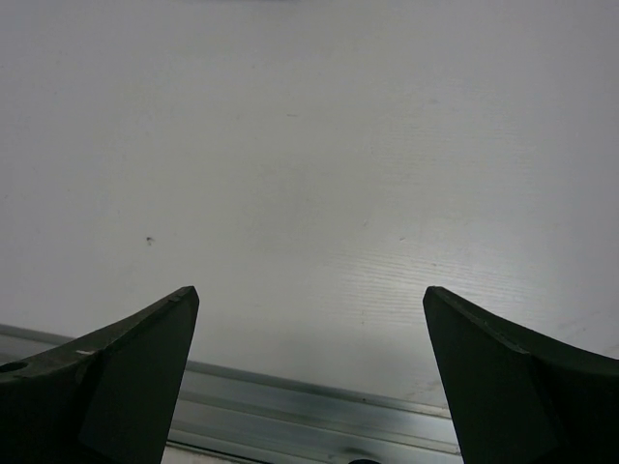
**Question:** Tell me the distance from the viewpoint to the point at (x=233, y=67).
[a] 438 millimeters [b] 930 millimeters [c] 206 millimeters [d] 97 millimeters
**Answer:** a

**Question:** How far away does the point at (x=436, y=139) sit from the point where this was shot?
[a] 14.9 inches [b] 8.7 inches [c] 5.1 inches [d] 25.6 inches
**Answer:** a

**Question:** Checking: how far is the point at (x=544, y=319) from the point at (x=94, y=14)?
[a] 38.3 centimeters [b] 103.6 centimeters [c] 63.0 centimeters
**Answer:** c

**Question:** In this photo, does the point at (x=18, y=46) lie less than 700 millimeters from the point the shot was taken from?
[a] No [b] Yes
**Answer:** b

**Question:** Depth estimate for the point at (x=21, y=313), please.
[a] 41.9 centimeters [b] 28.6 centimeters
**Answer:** a

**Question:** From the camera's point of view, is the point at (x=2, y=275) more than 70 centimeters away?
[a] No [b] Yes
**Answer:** a

